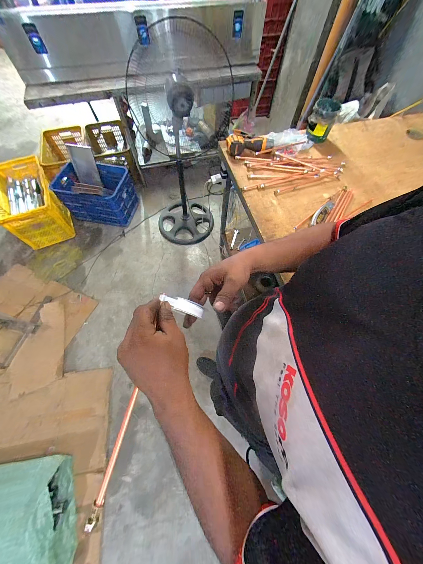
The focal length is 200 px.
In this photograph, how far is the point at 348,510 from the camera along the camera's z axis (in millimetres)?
124

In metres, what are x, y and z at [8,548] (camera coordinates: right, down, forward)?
(-0.863, 1.133, 0.835)

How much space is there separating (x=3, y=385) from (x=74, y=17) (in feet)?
6.959

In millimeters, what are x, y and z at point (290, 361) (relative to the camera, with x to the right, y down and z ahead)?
(80, 80, 199)

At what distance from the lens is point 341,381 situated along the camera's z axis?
259 millimetres

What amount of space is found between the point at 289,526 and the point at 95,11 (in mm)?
2067

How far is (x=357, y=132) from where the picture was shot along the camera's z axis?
3.241ft

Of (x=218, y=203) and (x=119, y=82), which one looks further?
(x=218, y=203)

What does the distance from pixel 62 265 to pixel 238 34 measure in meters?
1.989

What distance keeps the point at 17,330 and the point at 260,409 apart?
1654 millimetres

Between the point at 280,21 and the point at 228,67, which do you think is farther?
the point at 280,21

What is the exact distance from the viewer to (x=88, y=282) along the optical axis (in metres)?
1.462

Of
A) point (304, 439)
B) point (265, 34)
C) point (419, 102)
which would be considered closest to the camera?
point (304, 439)

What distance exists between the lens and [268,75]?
1984mm

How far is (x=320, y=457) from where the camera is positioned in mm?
144

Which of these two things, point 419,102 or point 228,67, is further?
point 228,67

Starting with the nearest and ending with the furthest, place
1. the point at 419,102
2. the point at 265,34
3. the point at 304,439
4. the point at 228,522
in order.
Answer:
the point at 304,439 → the point at 228,522 → the point at 419,102 → the point at 265,34

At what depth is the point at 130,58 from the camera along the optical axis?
115.4cm

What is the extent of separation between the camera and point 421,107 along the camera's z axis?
99.9 cm

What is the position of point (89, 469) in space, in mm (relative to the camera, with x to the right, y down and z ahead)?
(-634, 976, 1023)

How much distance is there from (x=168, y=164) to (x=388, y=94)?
1.568m

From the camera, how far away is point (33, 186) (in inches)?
62.27

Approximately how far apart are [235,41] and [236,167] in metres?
1.134
